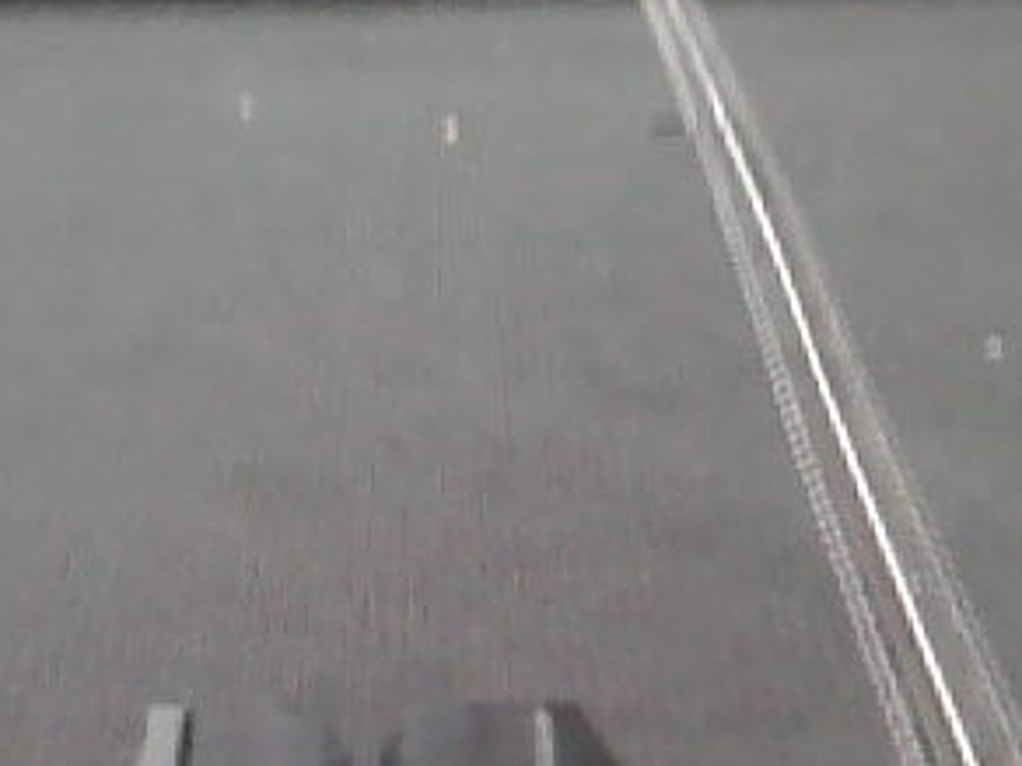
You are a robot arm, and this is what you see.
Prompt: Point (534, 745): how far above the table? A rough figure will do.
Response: 19 centimeters

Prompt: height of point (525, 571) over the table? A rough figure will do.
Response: 0 centimeters

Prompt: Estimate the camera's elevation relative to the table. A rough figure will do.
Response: 26 centimeters

